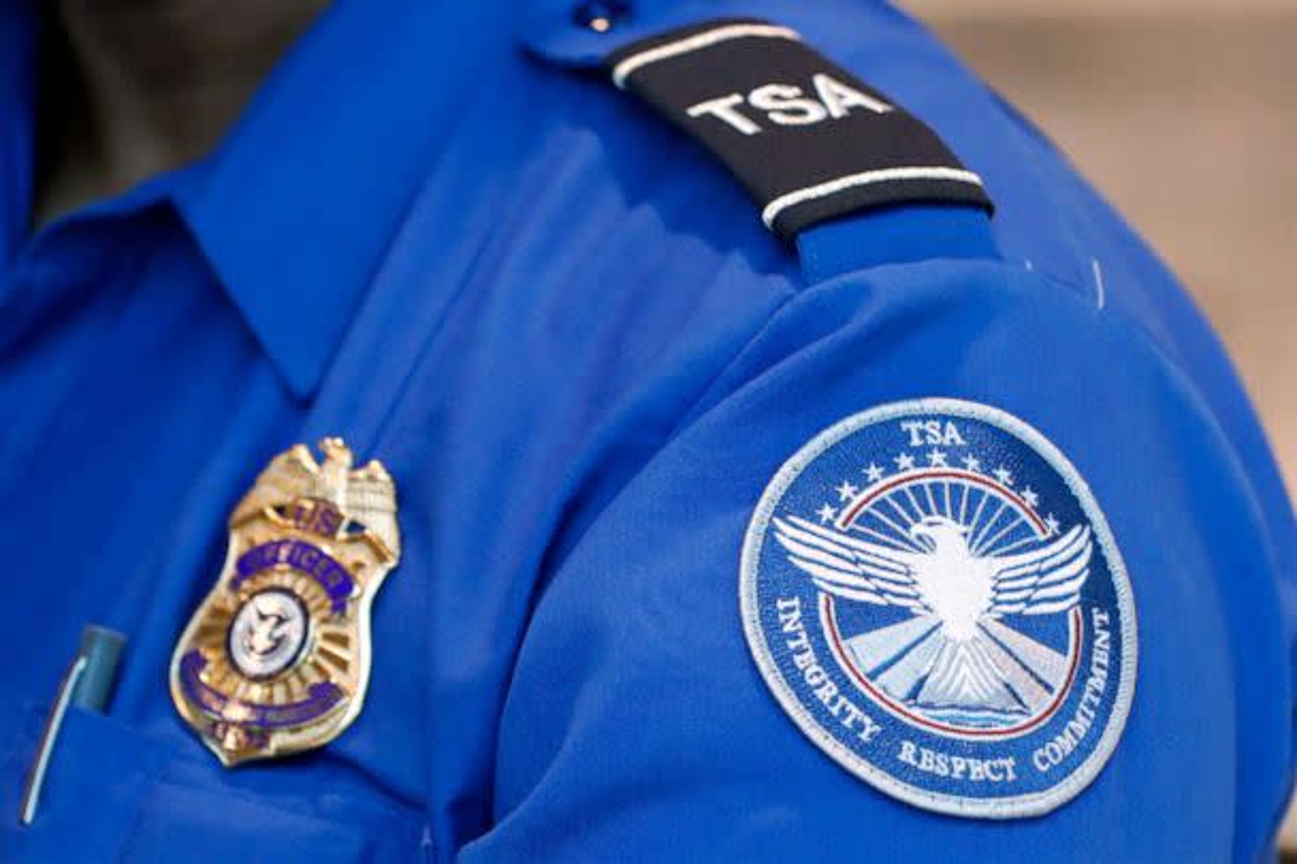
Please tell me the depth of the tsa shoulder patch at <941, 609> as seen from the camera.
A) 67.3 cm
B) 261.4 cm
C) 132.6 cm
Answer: A)
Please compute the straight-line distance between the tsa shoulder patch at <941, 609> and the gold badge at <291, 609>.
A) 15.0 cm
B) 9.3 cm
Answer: A)
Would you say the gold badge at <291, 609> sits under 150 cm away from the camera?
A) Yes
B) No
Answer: A)
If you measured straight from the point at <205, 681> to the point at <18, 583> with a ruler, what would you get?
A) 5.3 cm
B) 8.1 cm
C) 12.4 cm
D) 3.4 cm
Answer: B)
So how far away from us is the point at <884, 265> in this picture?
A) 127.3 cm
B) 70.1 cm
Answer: B)
